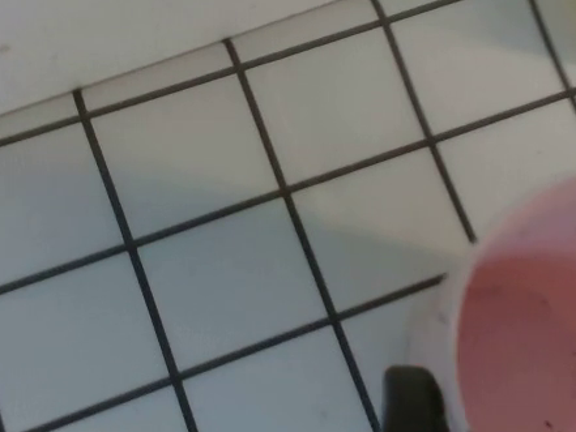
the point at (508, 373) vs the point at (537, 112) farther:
point at (537, 112)
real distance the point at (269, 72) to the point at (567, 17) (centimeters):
11.6
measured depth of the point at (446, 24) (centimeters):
30.1
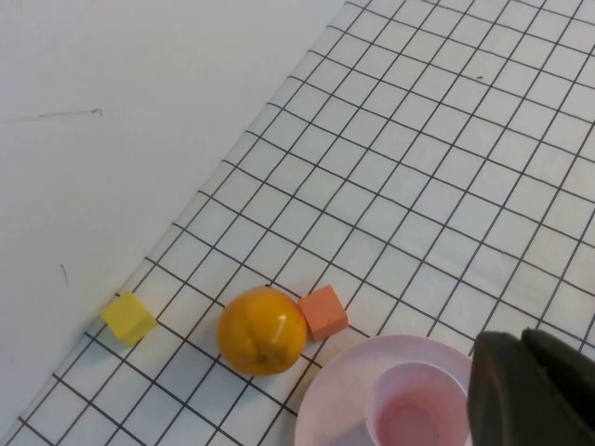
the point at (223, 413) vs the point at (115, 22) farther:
point at (223, 413)
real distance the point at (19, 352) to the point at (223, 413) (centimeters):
19.5
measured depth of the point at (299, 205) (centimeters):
62.2
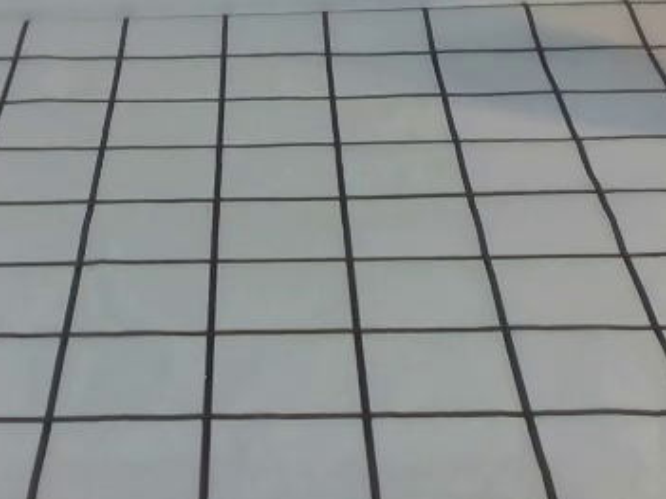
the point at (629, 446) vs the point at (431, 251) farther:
point at (431, 251)
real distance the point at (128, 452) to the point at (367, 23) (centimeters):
31.3
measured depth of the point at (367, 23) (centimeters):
59.8
